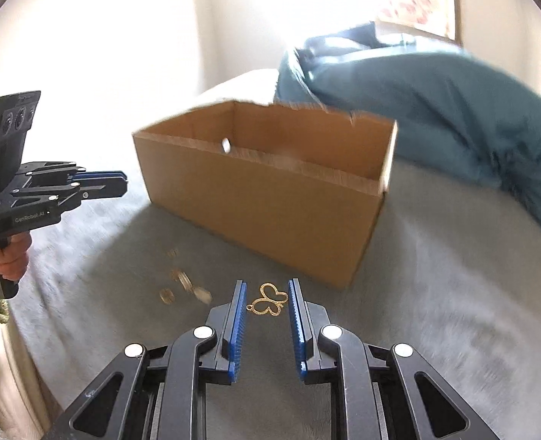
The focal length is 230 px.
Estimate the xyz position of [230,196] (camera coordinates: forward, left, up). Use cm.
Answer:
(23.4, 4.1, 2.4)

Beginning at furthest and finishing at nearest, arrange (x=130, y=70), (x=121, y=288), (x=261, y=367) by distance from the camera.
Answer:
(x=130, y=70), (x=121, y=288), (x=261, y=367)

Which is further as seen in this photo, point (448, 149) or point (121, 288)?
point (448, 149)

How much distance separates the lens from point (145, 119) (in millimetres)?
1323

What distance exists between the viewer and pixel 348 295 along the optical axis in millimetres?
201

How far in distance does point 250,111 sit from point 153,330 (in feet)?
1.265

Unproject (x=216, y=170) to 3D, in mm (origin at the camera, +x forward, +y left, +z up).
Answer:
(222, 53, 49)

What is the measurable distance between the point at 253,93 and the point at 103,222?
0.748 metres

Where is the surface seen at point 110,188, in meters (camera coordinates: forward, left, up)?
(0.175, 0.145, 0.031)

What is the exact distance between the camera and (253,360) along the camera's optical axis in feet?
0.511

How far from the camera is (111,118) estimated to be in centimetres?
107.7

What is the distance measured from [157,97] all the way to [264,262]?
1642 mm

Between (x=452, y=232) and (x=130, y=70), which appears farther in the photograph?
(x=130, y=70)

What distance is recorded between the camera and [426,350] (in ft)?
0.477

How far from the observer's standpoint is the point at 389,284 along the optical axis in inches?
8.13

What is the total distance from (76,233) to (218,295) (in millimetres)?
261

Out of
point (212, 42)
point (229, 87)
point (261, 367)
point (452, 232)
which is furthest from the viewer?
point (212, 42)

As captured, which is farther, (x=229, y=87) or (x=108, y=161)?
(x=229, y=87)

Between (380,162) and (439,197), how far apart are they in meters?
0.131

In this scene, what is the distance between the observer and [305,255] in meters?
0.219

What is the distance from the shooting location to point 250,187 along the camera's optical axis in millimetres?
216

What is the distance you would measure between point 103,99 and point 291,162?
1.312 metres

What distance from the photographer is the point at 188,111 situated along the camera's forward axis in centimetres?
32.8
